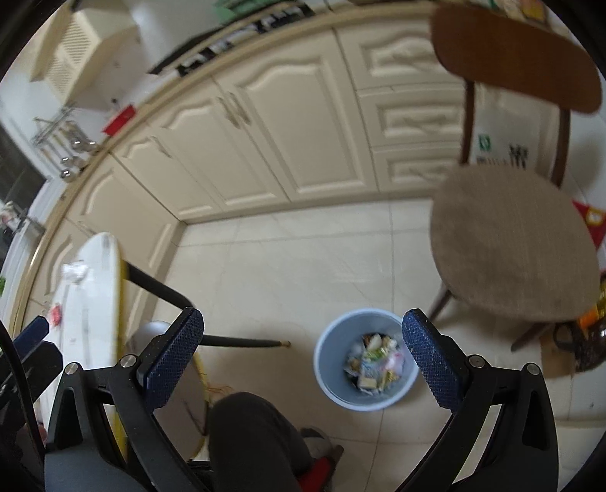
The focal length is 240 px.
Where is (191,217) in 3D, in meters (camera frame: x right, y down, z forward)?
(-0.699, -0.179, 1.367)

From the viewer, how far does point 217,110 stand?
2.332 ft

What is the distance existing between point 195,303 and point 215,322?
183mm

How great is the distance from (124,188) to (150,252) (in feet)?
1.36

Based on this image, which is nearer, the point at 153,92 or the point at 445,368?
the point at 445,368

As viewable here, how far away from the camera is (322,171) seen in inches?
36.11

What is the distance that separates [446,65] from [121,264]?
26.12 inches

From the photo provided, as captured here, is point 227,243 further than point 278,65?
Yes

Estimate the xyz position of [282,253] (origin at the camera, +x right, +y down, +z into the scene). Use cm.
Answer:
(-9.3, 3.2, 107.0)

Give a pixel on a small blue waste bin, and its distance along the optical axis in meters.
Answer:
(367, 359), 0.677 meters

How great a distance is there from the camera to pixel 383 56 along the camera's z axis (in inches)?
18.48

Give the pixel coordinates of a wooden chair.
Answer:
(511, 234)

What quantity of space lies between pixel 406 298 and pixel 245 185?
841 mm

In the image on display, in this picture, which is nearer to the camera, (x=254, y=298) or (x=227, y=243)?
(x=254, y=298)

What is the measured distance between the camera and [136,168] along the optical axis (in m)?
1.01

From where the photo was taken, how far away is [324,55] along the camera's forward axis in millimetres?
506

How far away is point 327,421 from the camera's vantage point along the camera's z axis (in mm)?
642

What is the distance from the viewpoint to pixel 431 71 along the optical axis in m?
0.47

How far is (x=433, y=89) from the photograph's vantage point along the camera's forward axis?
1.687 ft
